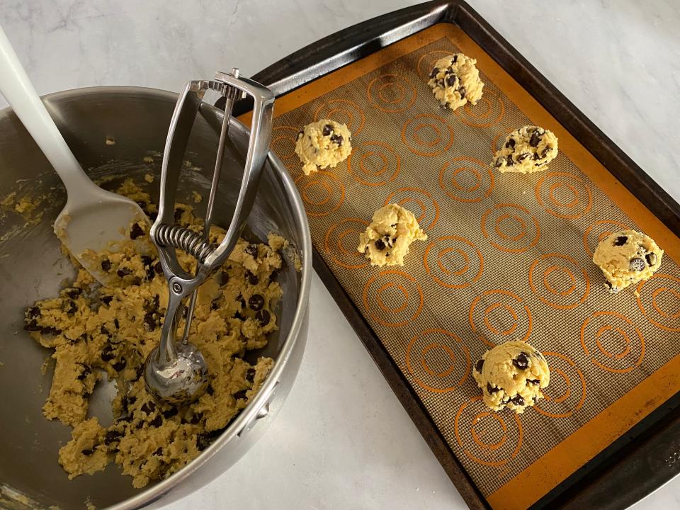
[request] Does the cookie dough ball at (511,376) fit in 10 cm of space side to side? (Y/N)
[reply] Y
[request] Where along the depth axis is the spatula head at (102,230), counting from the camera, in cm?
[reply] It's about 48.0 cm away.
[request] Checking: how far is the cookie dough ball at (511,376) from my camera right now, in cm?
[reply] It's 46.2 cm away.
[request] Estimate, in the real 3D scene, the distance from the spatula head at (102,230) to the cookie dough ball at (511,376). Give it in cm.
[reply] Roughly 27.6 cm in a straight line.
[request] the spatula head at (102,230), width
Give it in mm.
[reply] I'd estimate 60 mm.
